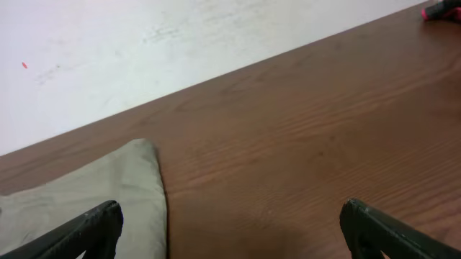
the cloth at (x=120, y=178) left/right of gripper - Left
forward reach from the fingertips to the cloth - 19.7 centimetres
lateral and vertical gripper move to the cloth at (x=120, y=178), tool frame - 15.9 centimetres to the left, 13.7 centimetres down
